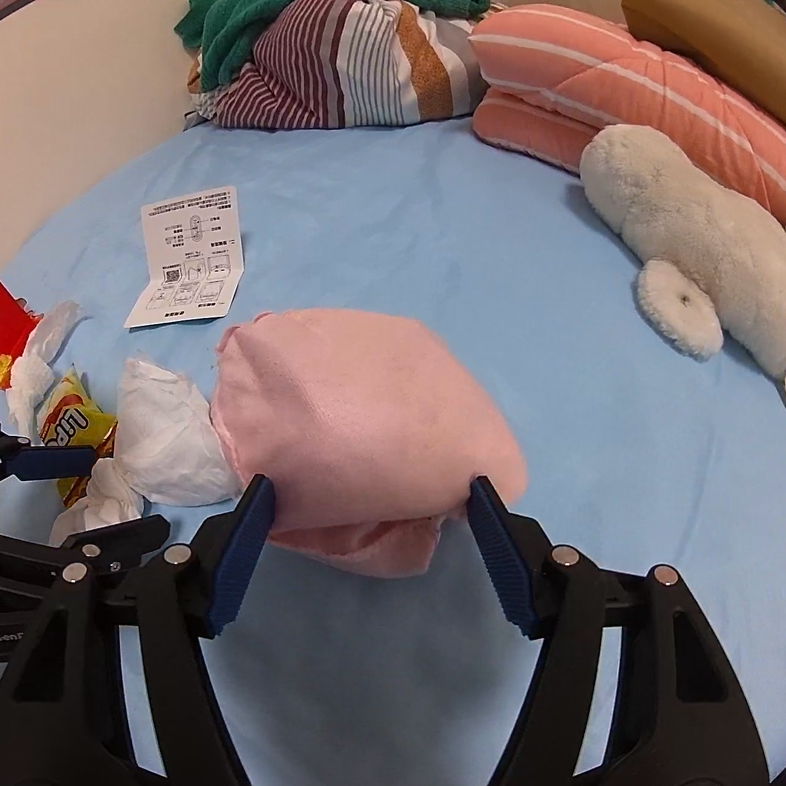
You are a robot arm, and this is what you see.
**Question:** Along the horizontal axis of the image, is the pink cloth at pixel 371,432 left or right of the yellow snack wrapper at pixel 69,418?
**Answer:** right

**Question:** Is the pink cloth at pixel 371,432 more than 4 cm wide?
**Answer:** Yes

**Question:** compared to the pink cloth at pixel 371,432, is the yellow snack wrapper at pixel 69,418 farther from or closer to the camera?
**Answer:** farther

